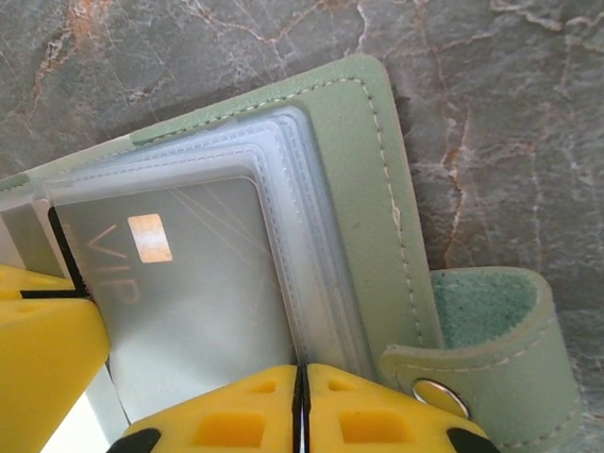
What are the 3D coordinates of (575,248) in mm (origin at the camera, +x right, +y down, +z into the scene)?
(46, 4, 70)

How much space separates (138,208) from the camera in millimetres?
90

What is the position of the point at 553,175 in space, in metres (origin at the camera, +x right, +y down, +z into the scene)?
(0.041, -0.008, 0.068)

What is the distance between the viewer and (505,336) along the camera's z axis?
6.7 cm

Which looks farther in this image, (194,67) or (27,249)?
(27,249)

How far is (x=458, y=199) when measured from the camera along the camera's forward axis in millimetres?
75

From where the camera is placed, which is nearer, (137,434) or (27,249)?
(137,434)

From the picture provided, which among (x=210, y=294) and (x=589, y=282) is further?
(x=210, y=294)

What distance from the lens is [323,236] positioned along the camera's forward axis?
0.264 feet

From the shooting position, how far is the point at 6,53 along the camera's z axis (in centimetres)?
10.5

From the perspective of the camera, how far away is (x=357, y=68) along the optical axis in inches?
2.76

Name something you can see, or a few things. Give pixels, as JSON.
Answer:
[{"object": "stacked clear sleeves", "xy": [319, 294]}]

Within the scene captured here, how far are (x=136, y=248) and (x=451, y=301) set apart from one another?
0.068m

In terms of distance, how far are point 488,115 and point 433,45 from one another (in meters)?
0.015

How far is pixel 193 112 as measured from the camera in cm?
8.7

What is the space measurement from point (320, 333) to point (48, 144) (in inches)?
3.42

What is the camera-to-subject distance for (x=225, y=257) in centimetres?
8.9
